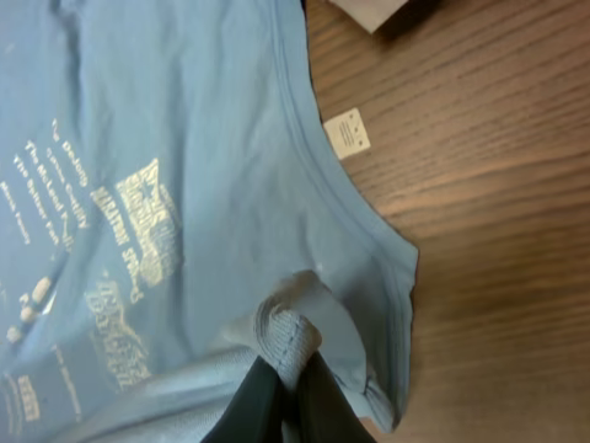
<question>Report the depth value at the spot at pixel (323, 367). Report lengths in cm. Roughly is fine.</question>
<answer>Its depth is about 8cm.</answer>
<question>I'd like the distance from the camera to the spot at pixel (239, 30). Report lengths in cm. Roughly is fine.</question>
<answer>It's about 27cm away.</answer>
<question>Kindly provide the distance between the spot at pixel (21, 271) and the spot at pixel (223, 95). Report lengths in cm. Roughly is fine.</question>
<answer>About 26cm.</answer>
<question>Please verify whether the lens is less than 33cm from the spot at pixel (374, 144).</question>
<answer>Yes</answer>
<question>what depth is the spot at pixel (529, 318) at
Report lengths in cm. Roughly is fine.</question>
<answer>Roughly 22cm.</answer>
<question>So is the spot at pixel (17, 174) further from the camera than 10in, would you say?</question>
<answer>Yes</answer>
